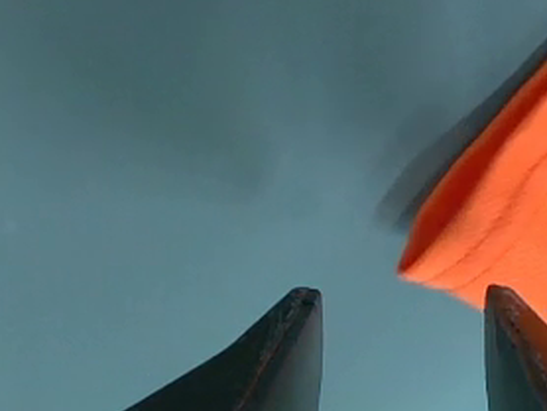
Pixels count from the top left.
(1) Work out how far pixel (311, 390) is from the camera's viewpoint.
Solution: 0.129 metres
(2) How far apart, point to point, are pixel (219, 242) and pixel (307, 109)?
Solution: 0.043 metres
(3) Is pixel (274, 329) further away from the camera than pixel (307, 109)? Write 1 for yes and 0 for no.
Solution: 0
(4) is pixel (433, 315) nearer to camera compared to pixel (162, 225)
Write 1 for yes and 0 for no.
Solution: 0
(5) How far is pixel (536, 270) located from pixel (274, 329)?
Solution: 0.080 metres
